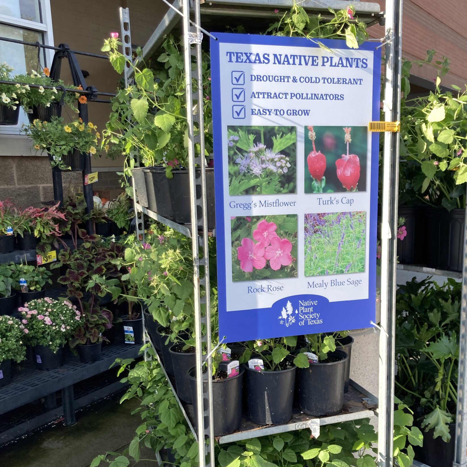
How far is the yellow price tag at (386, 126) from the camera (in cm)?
176.9
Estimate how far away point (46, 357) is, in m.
3.443
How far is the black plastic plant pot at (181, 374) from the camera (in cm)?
204.3
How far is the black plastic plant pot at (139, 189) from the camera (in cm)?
266.6
